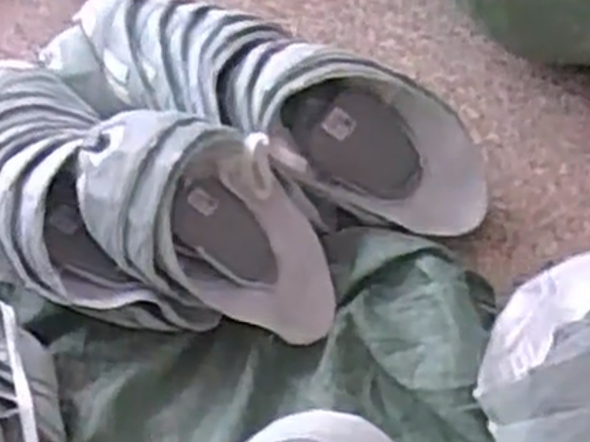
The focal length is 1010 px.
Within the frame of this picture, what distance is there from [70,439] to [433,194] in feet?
1.408

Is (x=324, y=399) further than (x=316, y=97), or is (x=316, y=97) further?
(x=316, y=97)

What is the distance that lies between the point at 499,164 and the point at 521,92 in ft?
0.361

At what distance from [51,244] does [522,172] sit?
512mm

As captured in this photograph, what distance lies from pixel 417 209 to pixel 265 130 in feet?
0.585

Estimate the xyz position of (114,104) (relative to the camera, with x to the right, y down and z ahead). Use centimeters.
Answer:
(-19.0, -12.3, 105.5)

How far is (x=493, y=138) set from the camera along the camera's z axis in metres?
1.144

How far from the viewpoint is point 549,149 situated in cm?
112.5

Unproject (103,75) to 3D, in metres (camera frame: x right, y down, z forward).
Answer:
(-0.203, -0.154, 1.061)

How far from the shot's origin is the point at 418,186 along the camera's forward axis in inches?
41.25

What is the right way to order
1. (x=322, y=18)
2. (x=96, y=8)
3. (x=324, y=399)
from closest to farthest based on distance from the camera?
(x=324, y=399), (x=96, y=8), (x=322, y=18)

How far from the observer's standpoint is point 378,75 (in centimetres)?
99.2

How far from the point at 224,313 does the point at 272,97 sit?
0.230 meters

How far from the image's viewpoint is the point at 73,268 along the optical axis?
935mm

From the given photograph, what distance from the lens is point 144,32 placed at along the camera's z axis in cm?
106.5

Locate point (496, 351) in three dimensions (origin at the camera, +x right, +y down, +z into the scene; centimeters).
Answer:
(18.1, 11.7, 91.1)

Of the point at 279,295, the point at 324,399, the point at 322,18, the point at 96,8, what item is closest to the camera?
the point at 324,399

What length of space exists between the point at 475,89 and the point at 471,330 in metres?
0.371

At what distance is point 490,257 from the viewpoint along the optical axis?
1036 millimetres

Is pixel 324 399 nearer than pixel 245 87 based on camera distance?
Yes

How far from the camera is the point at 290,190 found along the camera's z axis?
3.287 feet

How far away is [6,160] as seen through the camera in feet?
3.233

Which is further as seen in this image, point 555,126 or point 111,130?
point 555,126
